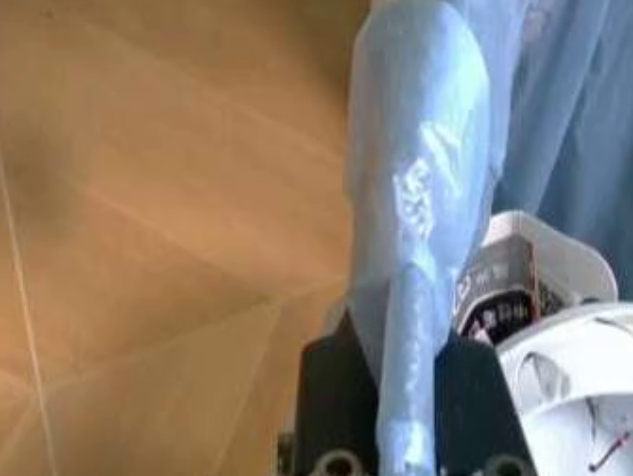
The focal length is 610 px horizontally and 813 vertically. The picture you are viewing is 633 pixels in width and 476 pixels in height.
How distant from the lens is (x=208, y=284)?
0.554 meters

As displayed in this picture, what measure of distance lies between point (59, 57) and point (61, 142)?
0.278 feet

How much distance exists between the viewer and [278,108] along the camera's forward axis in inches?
26.03

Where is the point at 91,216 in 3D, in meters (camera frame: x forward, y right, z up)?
(0.566, -0.203, 0.014)

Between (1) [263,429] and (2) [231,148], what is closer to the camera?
(1) [263,429]

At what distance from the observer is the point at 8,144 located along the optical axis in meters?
0.587

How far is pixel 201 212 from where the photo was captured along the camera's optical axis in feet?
1.924

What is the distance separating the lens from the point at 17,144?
1.932ft

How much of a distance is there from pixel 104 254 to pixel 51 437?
0.132 meters

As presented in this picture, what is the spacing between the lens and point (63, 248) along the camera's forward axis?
1.795 ft

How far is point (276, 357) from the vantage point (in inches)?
20.99

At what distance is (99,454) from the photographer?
47.2cm

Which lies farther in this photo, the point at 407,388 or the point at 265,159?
the point at 265,159

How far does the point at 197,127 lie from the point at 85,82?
0.379ft

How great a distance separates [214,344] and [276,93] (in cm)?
23.6

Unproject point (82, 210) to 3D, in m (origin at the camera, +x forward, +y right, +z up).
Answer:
(0.567, -0.212, 0.017)

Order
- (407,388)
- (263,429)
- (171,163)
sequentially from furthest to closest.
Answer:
(171,163) → (263,429) → (407,388)

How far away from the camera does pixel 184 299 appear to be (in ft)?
1.784

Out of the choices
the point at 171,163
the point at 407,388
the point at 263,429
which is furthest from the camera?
the point at 171,163

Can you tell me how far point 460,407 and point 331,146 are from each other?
1.807ft

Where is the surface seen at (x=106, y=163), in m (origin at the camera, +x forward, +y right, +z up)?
(0.595, -0.198, 0.051)
